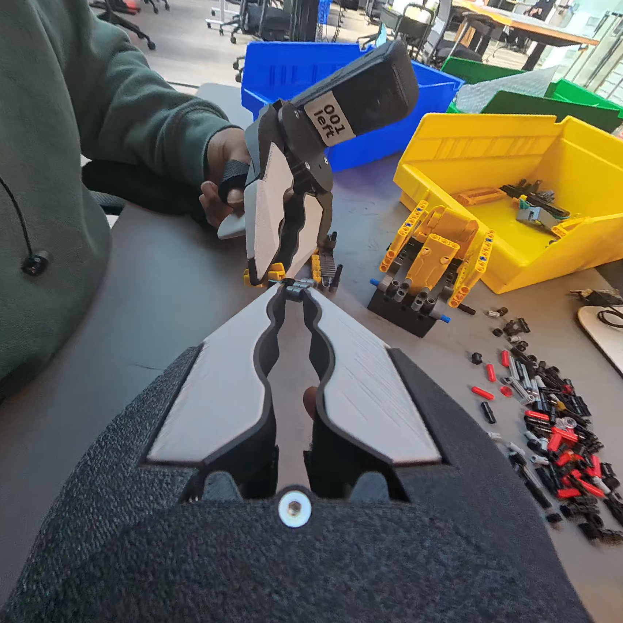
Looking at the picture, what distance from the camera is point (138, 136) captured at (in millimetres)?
299

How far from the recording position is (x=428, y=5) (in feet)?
6.26

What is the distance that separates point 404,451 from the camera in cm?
6.5

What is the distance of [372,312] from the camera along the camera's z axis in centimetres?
28.1

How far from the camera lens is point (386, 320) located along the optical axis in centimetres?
27.7

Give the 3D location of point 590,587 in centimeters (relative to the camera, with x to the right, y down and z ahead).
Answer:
(15.9, 15.8, 17.2)

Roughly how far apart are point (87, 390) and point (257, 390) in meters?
0.18

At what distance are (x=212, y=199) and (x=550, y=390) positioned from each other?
324 mm

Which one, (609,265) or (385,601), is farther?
(609,265)

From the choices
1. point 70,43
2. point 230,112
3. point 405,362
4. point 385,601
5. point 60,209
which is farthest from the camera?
point 230,112

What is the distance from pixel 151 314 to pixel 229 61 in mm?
3805

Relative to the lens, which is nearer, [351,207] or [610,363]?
[610,363]

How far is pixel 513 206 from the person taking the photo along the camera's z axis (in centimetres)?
46.6

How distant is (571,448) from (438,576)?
258mm

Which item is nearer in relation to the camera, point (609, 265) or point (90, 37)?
point (90, 37)

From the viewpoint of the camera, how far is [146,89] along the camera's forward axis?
11.57 inches

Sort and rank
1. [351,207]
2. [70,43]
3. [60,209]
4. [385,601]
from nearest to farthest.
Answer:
[385,601] < [60,209] < [70,43] < [351,207]

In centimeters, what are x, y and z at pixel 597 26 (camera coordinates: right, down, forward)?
(344.8, -343.1, 382.6)

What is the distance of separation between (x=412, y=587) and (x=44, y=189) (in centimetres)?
29.3

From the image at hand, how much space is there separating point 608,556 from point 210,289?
0.33 m

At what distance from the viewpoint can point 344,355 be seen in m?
0.09

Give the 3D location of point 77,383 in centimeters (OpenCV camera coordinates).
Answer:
(-15.7, 4.9, 18.9)

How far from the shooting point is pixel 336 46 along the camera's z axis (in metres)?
0.53
